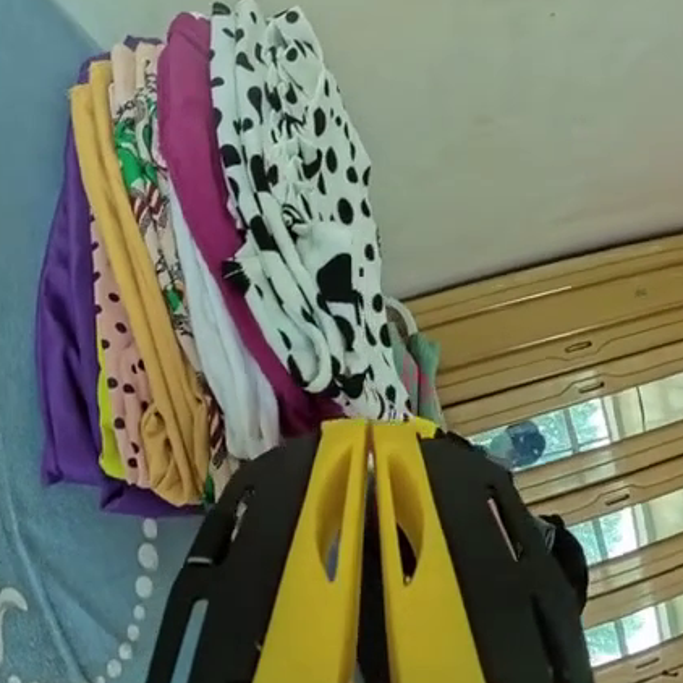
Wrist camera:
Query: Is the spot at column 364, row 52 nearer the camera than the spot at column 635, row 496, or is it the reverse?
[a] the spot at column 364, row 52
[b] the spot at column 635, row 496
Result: a
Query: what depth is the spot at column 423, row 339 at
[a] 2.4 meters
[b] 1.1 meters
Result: b
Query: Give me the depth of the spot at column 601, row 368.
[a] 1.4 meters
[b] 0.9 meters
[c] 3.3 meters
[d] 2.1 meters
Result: a
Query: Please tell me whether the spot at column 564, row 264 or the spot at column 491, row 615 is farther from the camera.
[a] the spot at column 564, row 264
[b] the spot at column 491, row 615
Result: a
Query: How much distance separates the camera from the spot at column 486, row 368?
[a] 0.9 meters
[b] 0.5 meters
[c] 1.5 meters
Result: c
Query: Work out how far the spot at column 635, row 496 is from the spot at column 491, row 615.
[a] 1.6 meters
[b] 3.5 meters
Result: a
